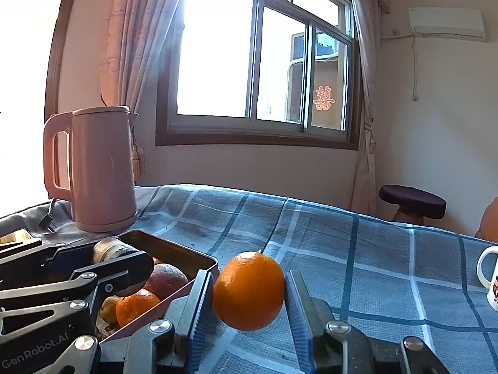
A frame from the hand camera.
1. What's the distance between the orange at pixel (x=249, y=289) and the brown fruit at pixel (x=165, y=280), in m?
0.150 m
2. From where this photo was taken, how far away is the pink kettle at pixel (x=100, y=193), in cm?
41.5 cm
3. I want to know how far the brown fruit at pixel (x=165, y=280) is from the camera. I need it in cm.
23.4 cm
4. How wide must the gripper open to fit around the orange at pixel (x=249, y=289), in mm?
32 mm
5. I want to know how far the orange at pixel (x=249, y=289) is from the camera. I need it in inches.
4.3 in
